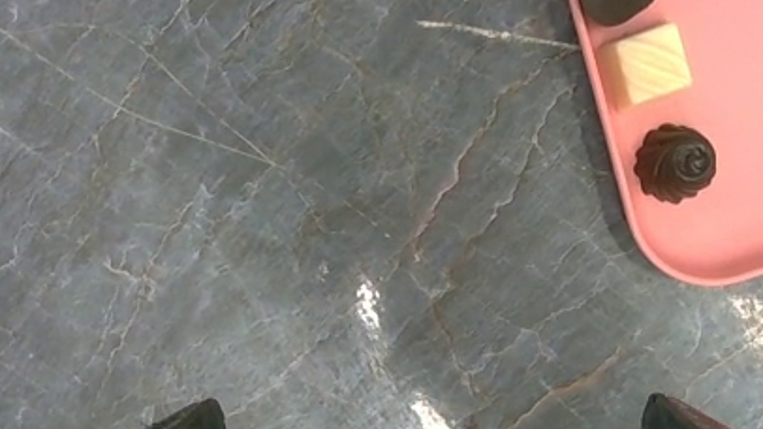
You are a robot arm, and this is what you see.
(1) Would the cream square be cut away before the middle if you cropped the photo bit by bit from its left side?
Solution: no
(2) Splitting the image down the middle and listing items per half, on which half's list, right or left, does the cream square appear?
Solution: right
